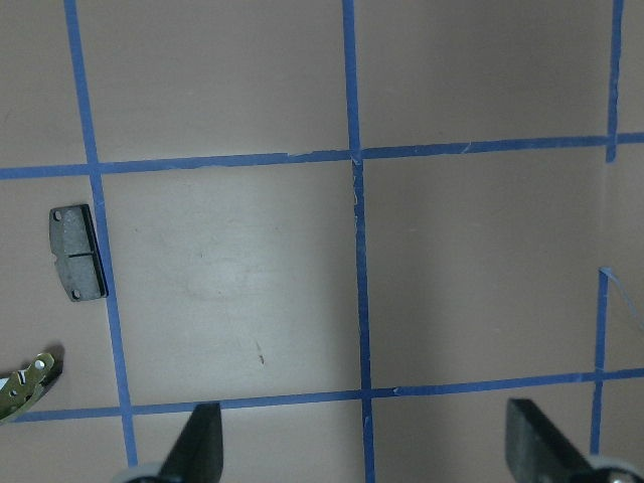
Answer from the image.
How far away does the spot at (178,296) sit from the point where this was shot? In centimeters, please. 45.2 cm
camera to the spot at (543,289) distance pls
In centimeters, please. 46.6 cm
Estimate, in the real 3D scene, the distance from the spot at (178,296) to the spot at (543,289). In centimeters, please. 36.1 cm
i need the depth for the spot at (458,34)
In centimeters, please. 42.1 cm
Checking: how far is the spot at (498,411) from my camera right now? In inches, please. 19.2 in
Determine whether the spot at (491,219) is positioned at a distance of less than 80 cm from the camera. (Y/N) Y
